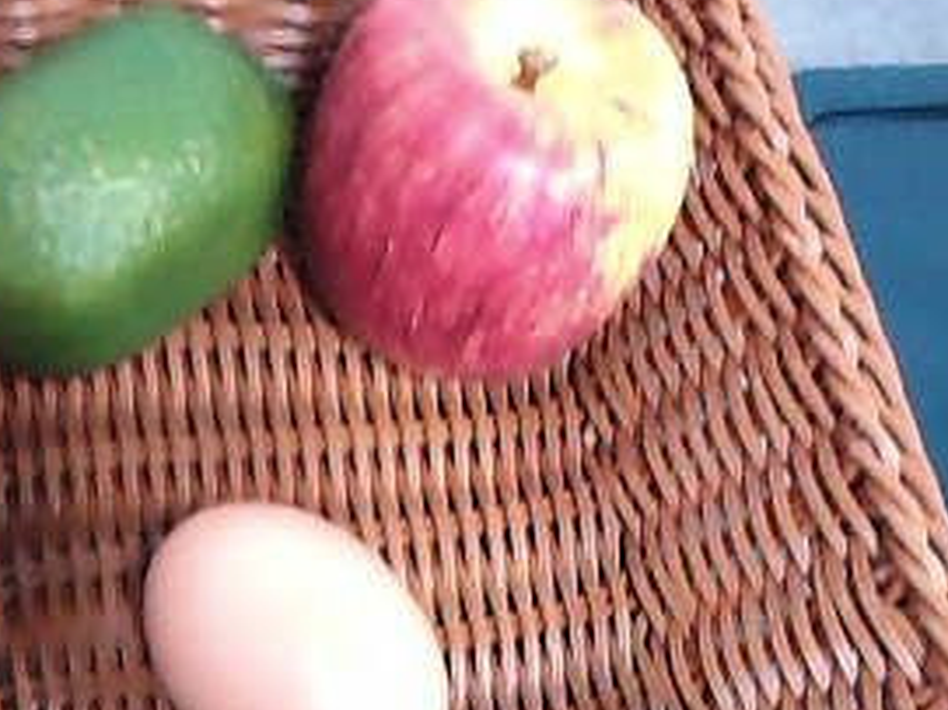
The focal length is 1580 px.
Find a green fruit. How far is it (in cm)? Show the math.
Position in the image: (99, 194)
Endpoints: (14, 73), (183, 313)
Apparent span = sqrt((183 - 14)^2 + (313 - 73)^2) = 294 px
True span: about 5.1 cm
Distance = focal length * true span / apparent span = 1580 * 5.1 / 294 = 27.4 cm
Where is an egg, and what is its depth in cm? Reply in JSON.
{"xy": [292, 648], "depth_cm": 26.2}
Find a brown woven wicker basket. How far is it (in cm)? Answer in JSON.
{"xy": [673, 543], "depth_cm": 31.7}
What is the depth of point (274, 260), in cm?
33.5
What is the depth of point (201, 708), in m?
0.27
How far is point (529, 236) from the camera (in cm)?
27.7
